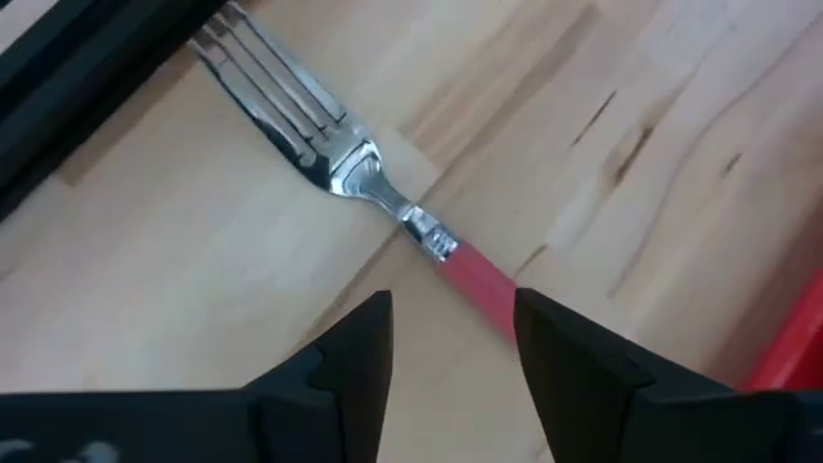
Operator: Measure the sideways offset of the fork from the jaws. (in mm) A rough figure will do.
Robot: left: 40 mm
Operator: Vertically, in the gripper's view, how far is the fork from the jaws' center line, in mm? A rough figure will do.
Robot: up: 38 mm
Operator: How far should I advance the hand so its fingertips are level with the fork, in mm? A rough figure will do.
Robot: 42 mm
